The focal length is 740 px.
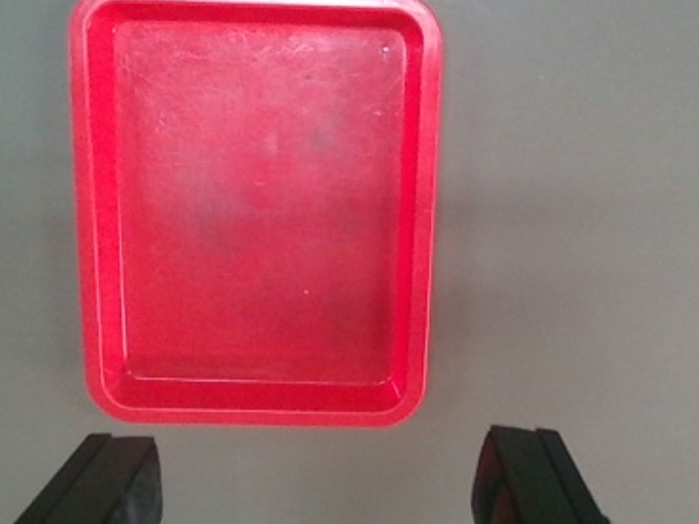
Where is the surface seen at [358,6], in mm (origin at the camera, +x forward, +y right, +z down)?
(511, 6, -181)

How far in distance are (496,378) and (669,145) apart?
9.19 inches

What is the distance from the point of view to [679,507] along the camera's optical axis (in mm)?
648

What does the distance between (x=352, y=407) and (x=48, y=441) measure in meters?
0.259

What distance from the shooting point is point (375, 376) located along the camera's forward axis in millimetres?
614

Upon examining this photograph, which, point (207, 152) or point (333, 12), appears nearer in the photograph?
point (333, 12)

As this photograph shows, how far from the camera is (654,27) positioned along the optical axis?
0.537 meters

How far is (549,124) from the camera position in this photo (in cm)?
55.8

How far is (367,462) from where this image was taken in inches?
25.08

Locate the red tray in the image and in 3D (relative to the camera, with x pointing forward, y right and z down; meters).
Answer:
(255,213), at (0.576, -0.073, -0.038)

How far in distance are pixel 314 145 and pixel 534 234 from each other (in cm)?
18.8

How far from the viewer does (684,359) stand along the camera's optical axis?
61.0 centimetres

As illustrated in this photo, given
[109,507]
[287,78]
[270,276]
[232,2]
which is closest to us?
[109,507]

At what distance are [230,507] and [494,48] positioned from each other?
17.37 inches

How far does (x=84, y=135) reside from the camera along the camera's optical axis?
0.535 metres

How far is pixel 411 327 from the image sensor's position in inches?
22.73

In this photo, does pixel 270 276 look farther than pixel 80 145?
Yes

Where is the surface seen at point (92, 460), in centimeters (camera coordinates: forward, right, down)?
(19.8, -6.7, 5.2)
